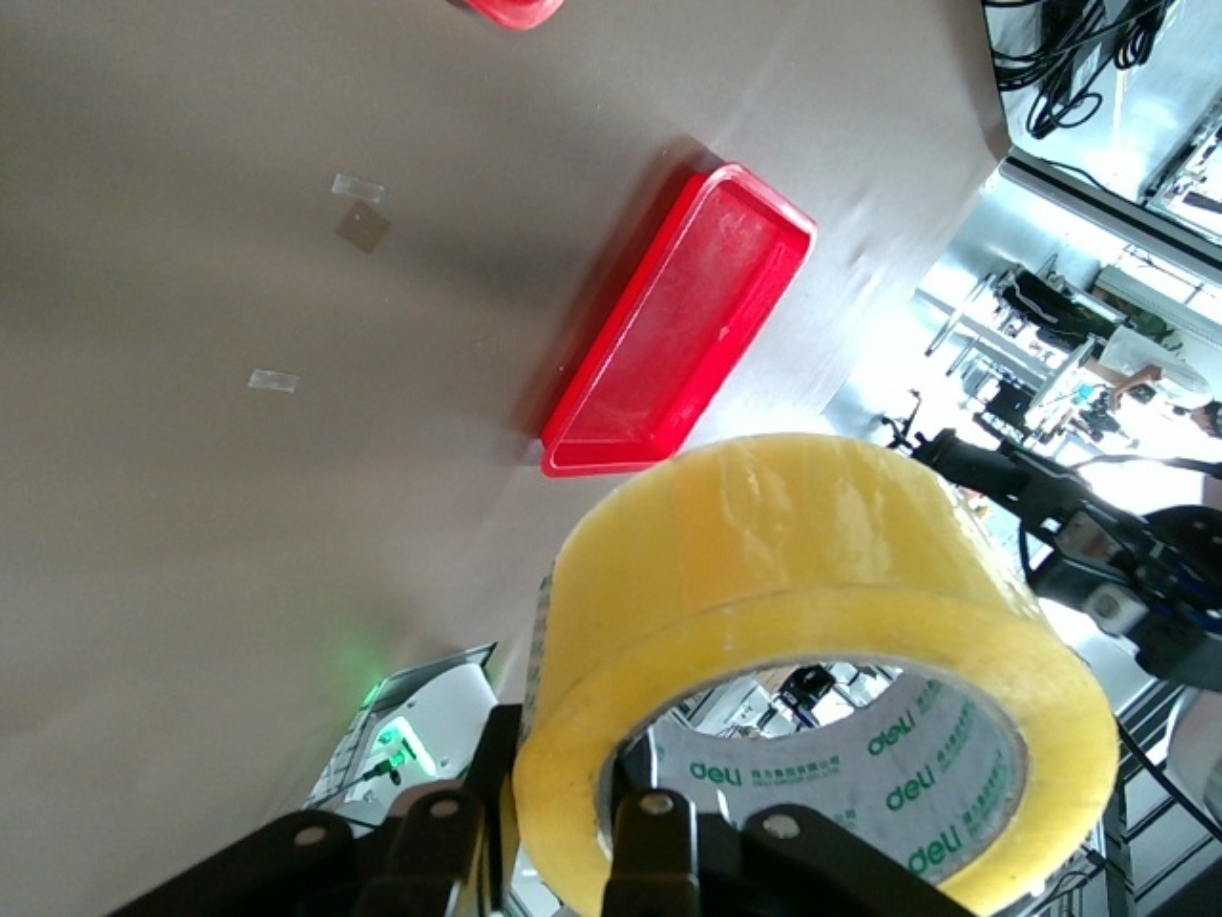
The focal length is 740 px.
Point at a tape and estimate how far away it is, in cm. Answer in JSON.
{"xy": [766, 553], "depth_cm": 11.8}
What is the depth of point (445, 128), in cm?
43.7
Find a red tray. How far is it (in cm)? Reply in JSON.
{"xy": [728, 253], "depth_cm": 77.0}
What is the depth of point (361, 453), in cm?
56.5
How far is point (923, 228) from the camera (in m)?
1.15
